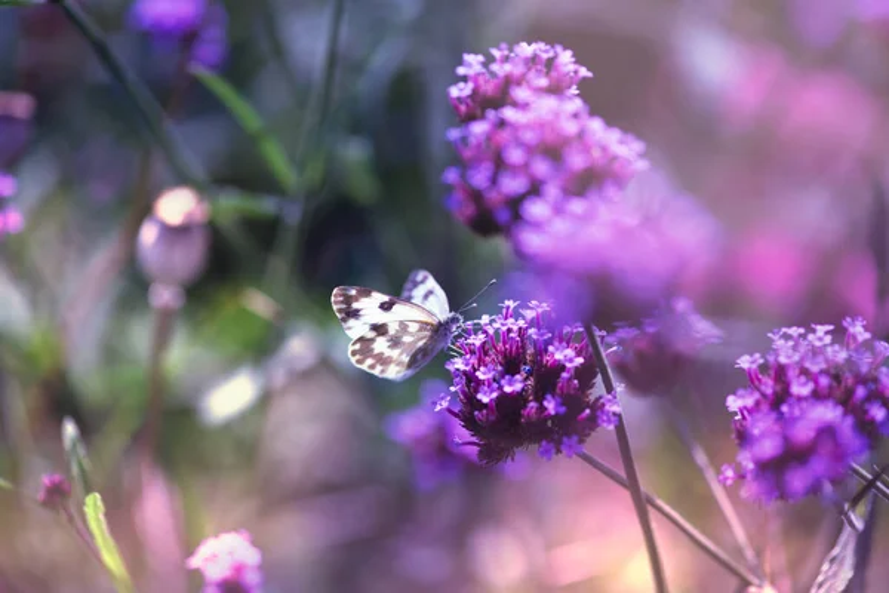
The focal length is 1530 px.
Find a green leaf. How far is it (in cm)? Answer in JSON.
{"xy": [252, 128], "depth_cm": 47.3}
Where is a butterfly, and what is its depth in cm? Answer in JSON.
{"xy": [396, 325], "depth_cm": 35.7}
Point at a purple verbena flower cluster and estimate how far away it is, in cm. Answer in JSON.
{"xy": [529, 138], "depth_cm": 32.1}
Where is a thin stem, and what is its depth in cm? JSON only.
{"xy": [677, 522], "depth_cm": 31.9}
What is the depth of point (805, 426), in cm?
29.8
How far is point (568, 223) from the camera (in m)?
0.304
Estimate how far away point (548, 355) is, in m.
0.319
